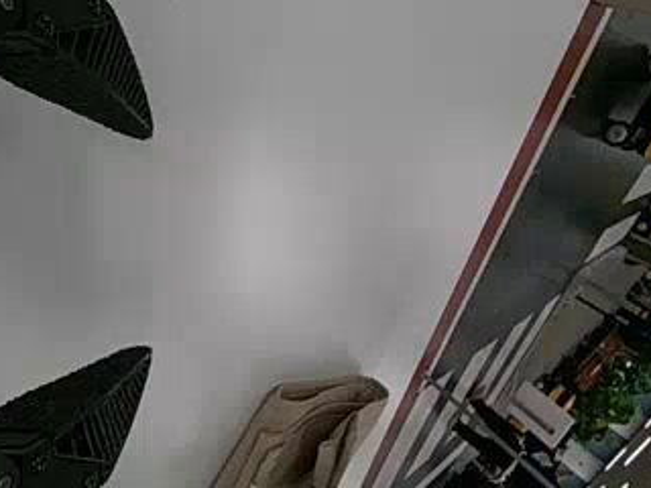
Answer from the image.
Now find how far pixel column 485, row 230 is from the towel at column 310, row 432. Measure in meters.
2.676 meters.
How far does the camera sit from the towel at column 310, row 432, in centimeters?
50.0 centimeters.
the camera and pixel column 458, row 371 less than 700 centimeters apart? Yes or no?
Yes.
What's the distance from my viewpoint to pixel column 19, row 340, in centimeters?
23.5 centimeters.
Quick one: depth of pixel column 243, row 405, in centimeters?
42.7 centimeters.
